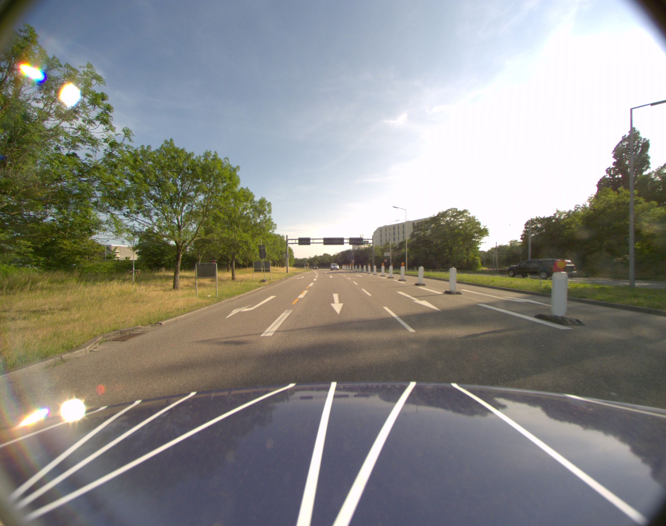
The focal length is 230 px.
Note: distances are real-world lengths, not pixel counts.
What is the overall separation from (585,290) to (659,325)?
6.30 metres

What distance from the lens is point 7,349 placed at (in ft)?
15.4

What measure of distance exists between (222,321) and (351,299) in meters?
5.50

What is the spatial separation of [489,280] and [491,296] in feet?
21.1

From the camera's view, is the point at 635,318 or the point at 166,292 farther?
the point at 166,292

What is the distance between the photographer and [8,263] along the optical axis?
850 inches

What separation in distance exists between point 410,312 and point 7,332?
11.0 meters

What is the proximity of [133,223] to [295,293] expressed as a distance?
368 inches

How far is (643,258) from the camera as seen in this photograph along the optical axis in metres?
23.4

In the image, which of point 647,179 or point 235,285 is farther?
point 647,179

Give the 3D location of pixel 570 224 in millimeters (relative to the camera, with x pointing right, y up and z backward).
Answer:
(33521, 5851, -33184)

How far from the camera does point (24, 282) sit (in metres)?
14.4

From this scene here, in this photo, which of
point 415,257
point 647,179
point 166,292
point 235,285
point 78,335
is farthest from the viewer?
point 415,257

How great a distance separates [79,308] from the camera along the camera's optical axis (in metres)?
8.90

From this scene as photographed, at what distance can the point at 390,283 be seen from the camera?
1737 cm

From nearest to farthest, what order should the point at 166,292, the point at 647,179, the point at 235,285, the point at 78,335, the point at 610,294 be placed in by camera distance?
the point at 78,335, the point at 610,294, the point at 166,292, the point at 235,285, the point at 647,179

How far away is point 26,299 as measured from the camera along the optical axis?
33.3ft

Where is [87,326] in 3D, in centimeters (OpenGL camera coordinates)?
(-675, -166, -639)

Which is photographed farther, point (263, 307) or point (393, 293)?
point (393, 293)

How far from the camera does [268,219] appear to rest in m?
25.2

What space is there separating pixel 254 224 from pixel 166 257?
818 inches

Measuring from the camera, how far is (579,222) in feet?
109

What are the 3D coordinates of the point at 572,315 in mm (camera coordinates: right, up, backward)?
(6735, -1404, -6621)
